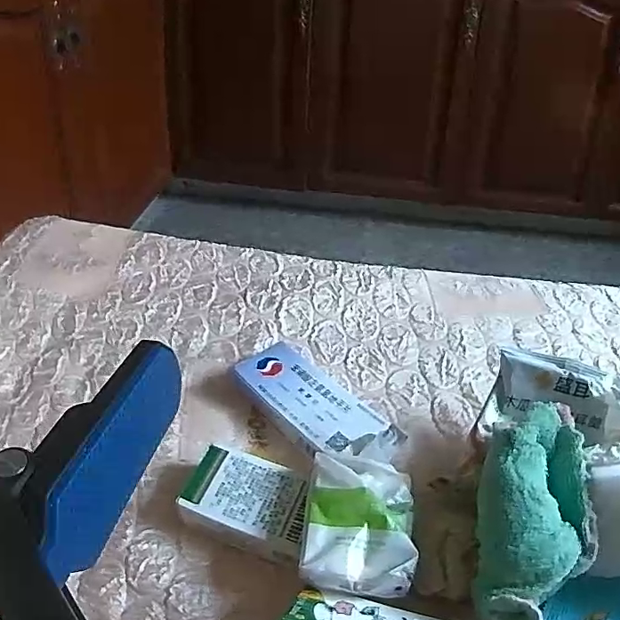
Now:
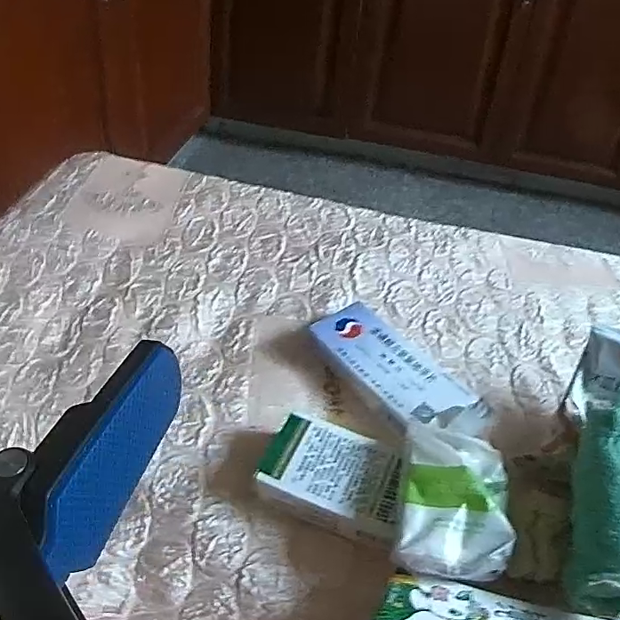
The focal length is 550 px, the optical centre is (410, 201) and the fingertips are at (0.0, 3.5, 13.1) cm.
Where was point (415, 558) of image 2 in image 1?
[317, 573]
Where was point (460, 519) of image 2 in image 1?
[361, 538]
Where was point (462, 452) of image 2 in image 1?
[366, 475]
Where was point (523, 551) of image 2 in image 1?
[432, 569]
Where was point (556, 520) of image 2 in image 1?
[466, 539]
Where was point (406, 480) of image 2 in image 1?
[311, 503]
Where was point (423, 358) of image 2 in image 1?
[340, 391]
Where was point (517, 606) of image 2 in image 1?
out of view
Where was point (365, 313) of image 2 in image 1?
[287, 352]
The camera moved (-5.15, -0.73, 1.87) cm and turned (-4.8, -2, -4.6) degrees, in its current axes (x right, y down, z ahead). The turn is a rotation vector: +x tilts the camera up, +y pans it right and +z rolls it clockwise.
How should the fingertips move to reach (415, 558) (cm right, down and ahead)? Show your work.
Match in image 1: (317, 573)
Lens distortion: too large to triangulate
Estimated depth ≈ 20.9 cm
Right of the camera ≈ 0.2 cm
Down from the camera ≈ 16.0 cm
Offset = (right, down, depth) - fingertips = (0.2, 16.0, 20.9) - (0.0, 3.5, 13.1) = (0.2, 12.5, 7.8) cm
Between the fingers? no
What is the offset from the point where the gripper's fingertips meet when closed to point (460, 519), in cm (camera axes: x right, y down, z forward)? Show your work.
Match in image 1: (361, 538)
Lens distortion: too large to triangulate
Estimated depth ≈ 22.8 cm
Right of the camera ≈ 2.3 cm
Down from the camera ≈ 15.0 cm
Offset = (right, down, depth) - fingertips = (2.3, 15.0, 22.8) - (0.0, 3.5, 13.1) = (2.3, 11.5, 9.7) cm
Between the fingers? no
